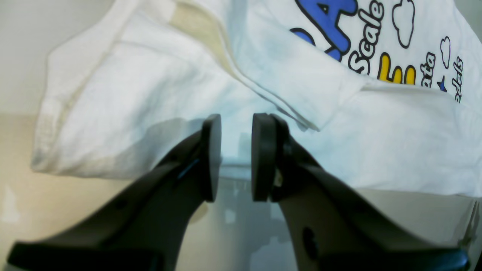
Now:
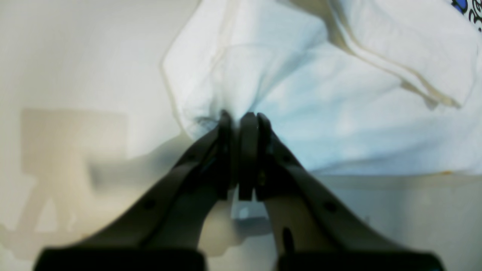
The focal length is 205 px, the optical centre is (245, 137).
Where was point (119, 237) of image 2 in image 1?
on the gripper
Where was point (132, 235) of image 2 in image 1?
on the gripper
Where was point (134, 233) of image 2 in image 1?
on the gripper
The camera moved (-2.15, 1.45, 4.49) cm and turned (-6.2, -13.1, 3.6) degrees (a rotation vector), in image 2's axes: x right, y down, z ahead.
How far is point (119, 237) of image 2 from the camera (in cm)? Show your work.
In image 1: it moves with the camera, so can't triangulate
Depth ≈ 5.0 cm
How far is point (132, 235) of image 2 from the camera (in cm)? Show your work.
In image 1: it moves with the camera, so can't triangulate
Depth ≈ 5.1 cm
